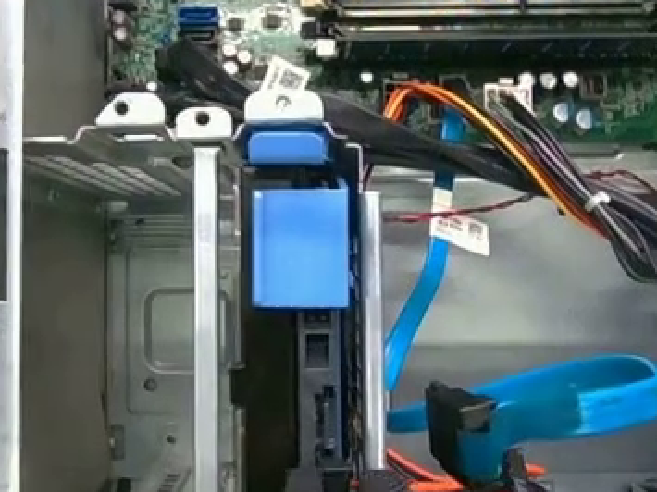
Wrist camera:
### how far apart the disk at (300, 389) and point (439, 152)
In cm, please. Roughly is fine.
11

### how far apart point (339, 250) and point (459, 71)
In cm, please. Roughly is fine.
16

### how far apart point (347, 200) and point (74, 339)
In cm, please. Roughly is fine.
14

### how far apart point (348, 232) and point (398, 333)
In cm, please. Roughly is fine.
9

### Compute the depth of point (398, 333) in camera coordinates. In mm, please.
249

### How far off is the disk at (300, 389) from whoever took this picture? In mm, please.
165

